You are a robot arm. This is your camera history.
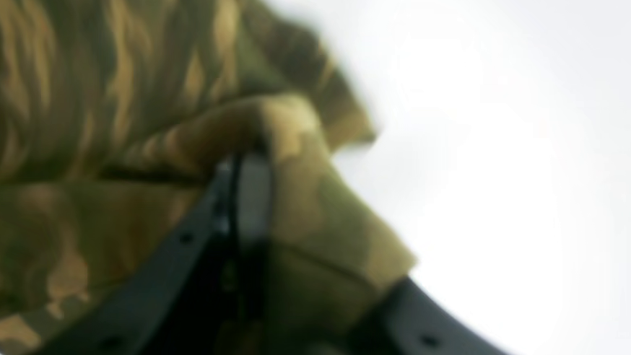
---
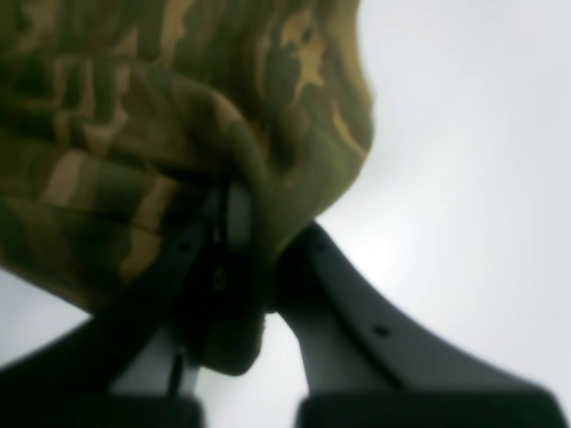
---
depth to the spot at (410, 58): 23.9cm
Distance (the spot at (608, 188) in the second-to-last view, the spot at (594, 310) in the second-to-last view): 9.0cm
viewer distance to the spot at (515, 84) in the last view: 26.2cm
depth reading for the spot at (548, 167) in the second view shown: 27.4cm
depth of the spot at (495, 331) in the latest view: 27.4cm
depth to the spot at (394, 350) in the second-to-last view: 6.1cm
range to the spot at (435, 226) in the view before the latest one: 28.4cm
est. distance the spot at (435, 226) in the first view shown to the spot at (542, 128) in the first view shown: 11.2cm
